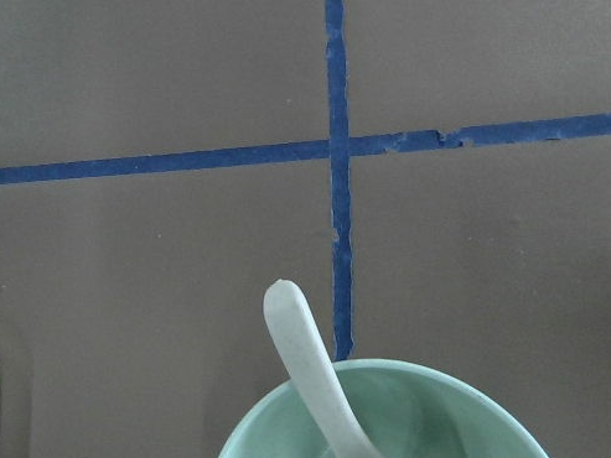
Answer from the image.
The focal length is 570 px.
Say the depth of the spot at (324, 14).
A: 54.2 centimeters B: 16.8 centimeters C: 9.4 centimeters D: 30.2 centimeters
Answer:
D
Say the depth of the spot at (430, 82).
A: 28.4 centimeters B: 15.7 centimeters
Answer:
A
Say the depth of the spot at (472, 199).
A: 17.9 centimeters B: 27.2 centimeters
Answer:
B
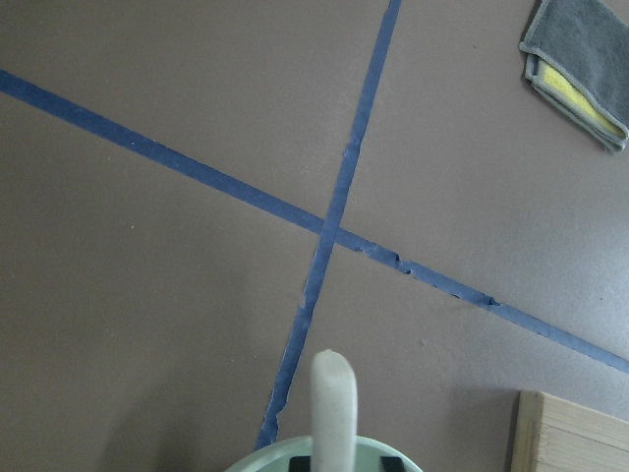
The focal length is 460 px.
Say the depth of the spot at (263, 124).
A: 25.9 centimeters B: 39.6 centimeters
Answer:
A
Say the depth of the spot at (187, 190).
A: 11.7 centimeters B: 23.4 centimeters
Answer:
B
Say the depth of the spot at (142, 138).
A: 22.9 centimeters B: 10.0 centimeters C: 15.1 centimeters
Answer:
A
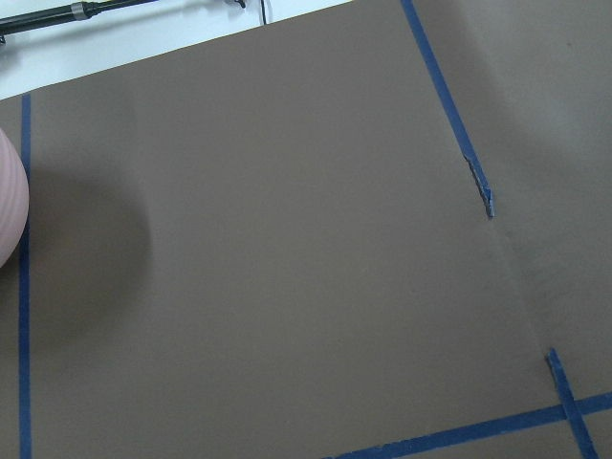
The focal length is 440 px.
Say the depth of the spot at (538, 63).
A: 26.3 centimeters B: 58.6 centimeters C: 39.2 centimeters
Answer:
C
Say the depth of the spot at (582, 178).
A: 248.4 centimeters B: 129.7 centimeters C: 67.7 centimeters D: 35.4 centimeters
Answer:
D
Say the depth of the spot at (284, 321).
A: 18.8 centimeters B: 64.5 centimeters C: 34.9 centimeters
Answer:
C
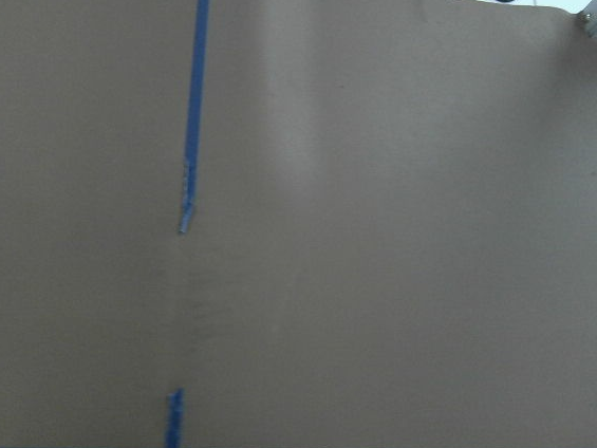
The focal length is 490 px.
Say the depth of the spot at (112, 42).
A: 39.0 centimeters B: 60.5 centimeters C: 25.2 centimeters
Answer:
A
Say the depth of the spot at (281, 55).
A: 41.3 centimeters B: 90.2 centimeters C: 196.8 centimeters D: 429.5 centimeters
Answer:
A
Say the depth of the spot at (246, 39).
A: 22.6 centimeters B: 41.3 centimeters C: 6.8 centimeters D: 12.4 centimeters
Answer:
B
